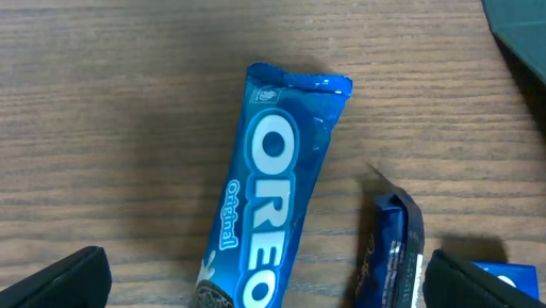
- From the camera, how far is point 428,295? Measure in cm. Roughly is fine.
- ~10 cm
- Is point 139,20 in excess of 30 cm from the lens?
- no
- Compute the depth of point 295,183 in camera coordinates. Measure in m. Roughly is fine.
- ~0.16 m
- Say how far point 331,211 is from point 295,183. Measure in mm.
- ~48 mm
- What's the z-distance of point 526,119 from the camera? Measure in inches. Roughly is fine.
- ~9 in
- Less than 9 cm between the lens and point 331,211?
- no
